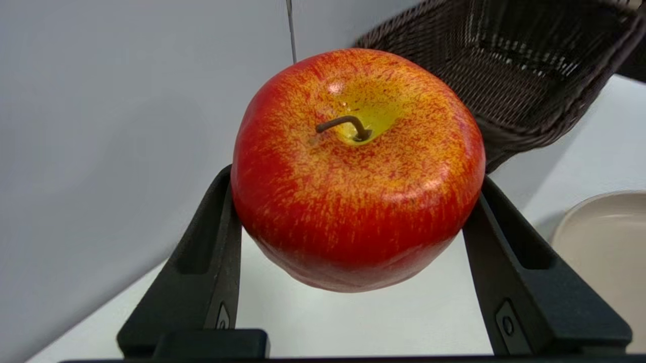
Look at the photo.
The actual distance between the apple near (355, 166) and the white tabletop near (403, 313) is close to 22.9 centimeters.
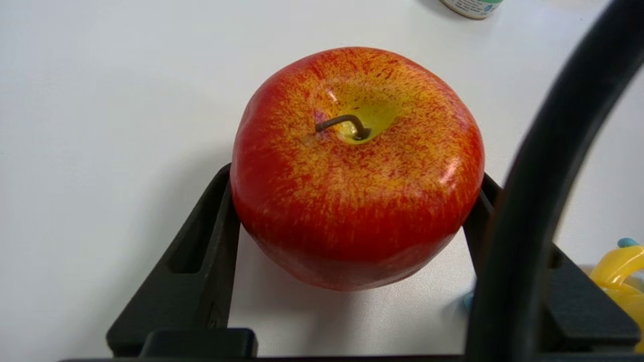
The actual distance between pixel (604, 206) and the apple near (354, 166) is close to 20.9 centimeters.
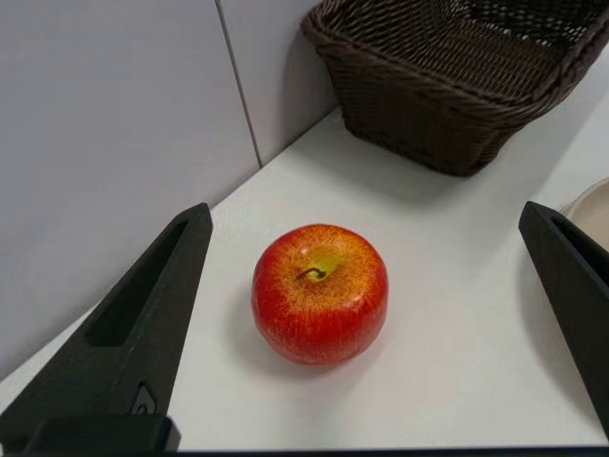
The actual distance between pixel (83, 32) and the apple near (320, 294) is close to 19.1 centimeters.
